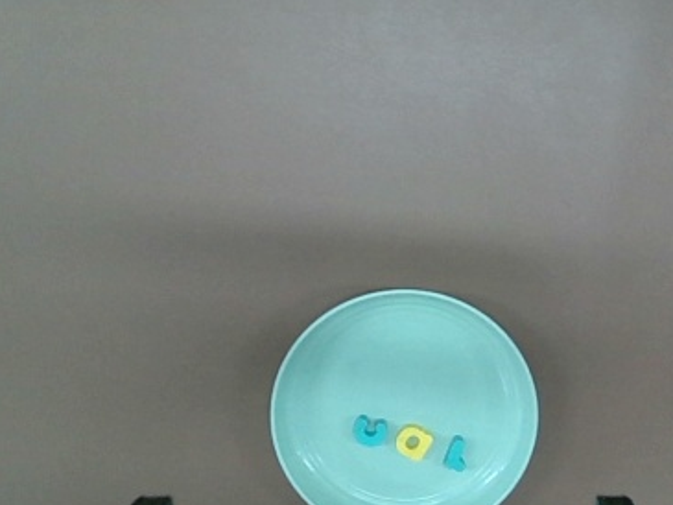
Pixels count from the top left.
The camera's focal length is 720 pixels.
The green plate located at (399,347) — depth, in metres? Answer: 0.542
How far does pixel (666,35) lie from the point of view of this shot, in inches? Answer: 19.2
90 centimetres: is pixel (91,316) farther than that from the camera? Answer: No.
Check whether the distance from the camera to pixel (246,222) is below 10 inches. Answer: No.
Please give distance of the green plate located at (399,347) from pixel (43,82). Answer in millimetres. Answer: 322
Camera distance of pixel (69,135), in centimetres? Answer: 54.5
